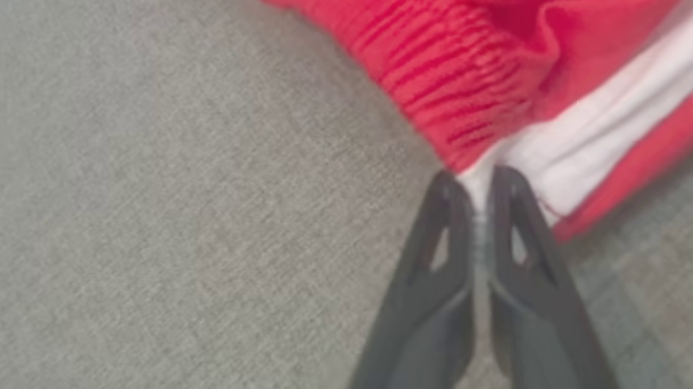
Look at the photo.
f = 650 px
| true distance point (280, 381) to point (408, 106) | 3 inches |
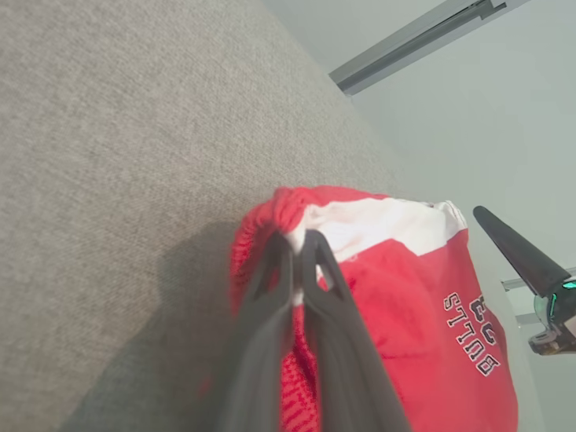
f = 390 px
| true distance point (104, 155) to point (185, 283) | 2 inches |
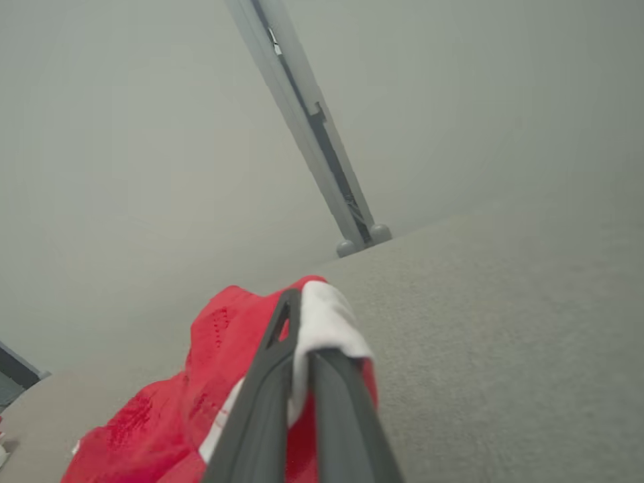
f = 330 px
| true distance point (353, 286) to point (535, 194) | 8 inches |
